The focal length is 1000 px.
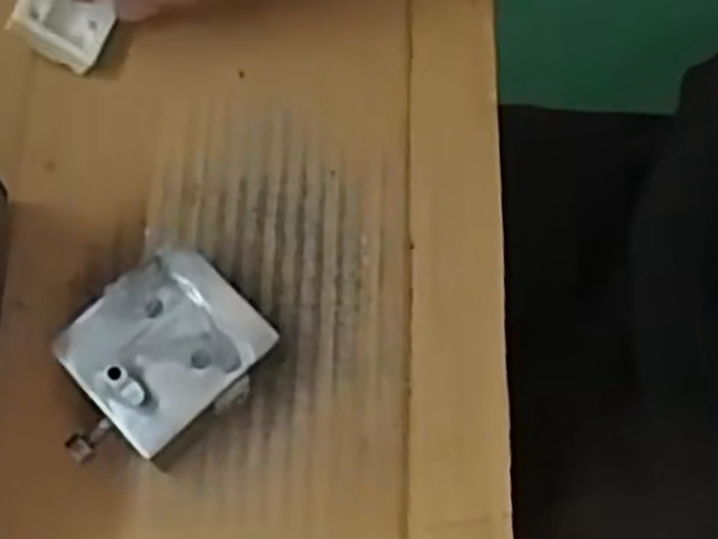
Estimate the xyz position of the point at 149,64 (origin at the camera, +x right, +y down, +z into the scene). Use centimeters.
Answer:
(-6.9, -6.8, 33.0)

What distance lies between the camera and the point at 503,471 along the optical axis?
0.285m

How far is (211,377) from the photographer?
0.272 metres

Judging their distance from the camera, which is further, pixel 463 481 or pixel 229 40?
pixel 229 40

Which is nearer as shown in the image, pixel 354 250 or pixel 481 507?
pixel 481 507

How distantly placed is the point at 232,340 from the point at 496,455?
8.2 cm

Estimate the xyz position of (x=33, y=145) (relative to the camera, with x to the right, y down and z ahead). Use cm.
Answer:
(-10.5, -4.0, 32.0)

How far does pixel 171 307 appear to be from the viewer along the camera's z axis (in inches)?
11.00

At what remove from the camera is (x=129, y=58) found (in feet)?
1.082

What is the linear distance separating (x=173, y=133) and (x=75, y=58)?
3.9cm

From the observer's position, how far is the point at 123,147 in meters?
0.324

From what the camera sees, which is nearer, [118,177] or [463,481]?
[463,481]

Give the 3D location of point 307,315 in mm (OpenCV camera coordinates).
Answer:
(-16, 14, 303)

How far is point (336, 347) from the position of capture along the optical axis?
300 millimetres

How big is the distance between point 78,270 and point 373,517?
0.383 ft

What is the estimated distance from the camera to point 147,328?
0.276 m

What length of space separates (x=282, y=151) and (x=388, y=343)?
2.84 inches

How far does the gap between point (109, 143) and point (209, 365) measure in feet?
0.307

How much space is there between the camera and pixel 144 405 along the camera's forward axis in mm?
267

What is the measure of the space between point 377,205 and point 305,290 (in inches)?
1.43

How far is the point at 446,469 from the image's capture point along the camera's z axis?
0.287 metres
